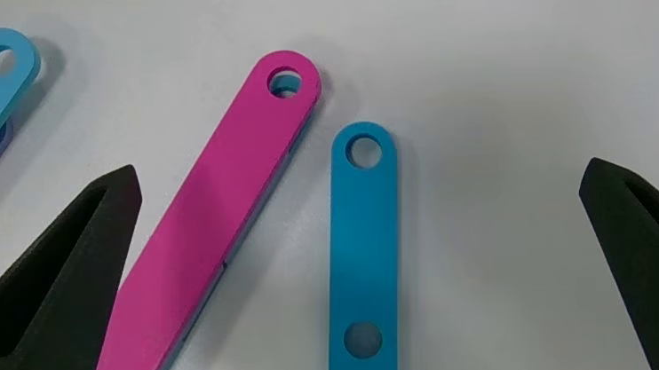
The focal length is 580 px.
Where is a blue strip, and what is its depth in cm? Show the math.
Location: (361, 305)
Opposite edges: (328, 315), (398, 316)
Apparent size = sqrt((398 - 328)^2 + (316 - 315)^2) = 70 px
Real size: about 1.8 cm
Distance from the camera = focal length * real size / apparent size = 580 * 1.8 / 70 = 14.9 cm
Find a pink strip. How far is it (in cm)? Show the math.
Location: (205, 234)
Opposite edges: (146, 244), (215, 284)
Apparent size = sqrt((215 - 146)^2 + (284 - 244)^2) = 80 px
Real size: about 2.1 cm
Distance from the camera = focal length * real size / apparent size = 580 * 2.1 / 80 = 15.2 cm
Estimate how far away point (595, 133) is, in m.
0.165
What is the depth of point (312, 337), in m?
0.159
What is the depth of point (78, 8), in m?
0.181
